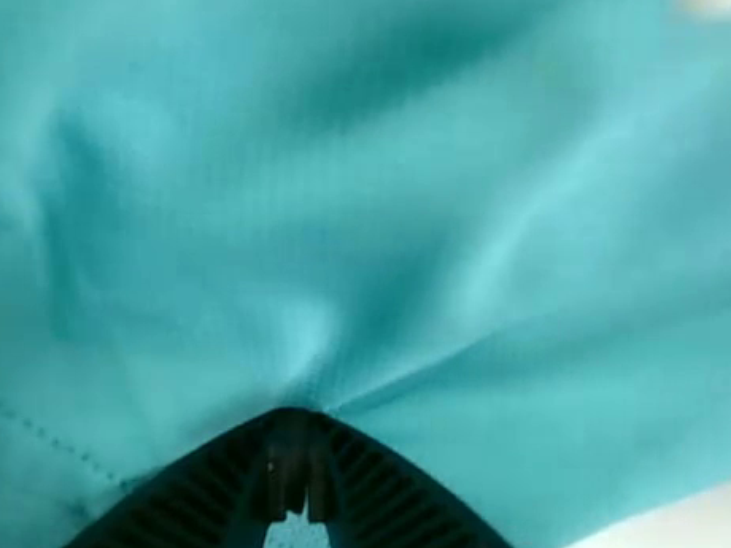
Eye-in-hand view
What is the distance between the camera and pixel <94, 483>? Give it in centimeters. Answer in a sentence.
The camera sees pixel <94, 483> at a depth of 11.9 cm.
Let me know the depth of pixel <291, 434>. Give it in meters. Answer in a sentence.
Pixel <291, 434> lies at roughly 0.116 m from the camera.
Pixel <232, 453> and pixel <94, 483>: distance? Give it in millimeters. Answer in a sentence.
The Euclidean distance from pixel <232, 453> to pixel <94, 483> measures 27 mm.
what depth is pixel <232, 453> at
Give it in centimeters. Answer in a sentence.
Measured from the camera, pixel <232, 453> is 11.1 cm away.
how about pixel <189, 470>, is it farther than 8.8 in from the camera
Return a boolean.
False
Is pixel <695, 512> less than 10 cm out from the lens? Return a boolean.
False
